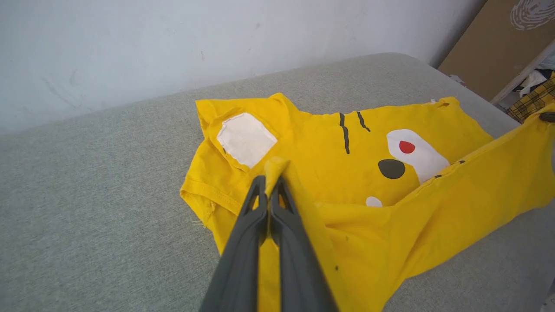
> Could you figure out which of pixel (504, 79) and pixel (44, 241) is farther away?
Pixel (504, 79).
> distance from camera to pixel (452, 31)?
84.7 cm.
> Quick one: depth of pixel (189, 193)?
21.1 cm.
